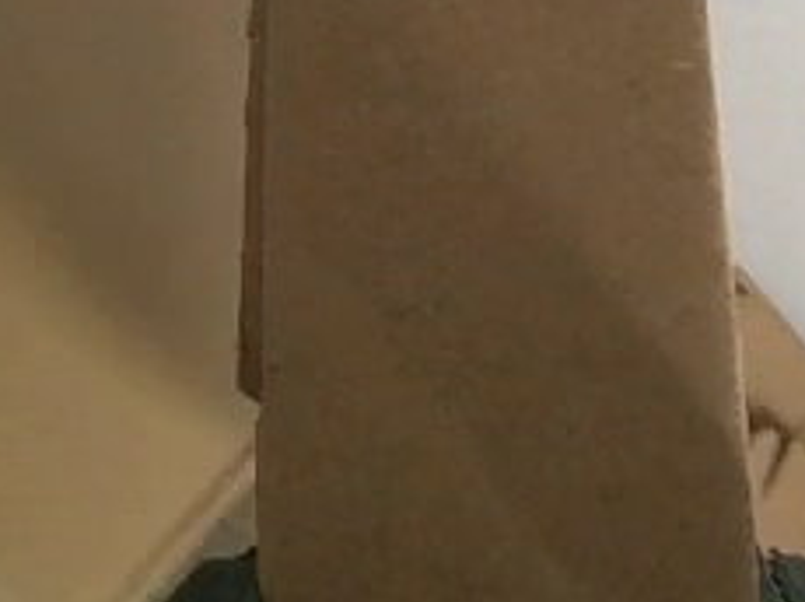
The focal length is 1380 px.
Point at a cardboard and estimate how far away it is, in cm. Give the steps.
Location: (502, 477)
Endpoints: (264, 143), (715, 143)
Span in the image = 715 - 264 = 451 px
Real span ≈ 3.1 cm
Distance = focal length · real span / span in the image = 1380 · 3.1 / 451 = 9.5 cm
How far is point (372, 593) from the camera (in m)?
0.085
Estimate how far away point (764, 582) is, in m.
0.087
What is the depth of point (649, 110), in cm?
9.4
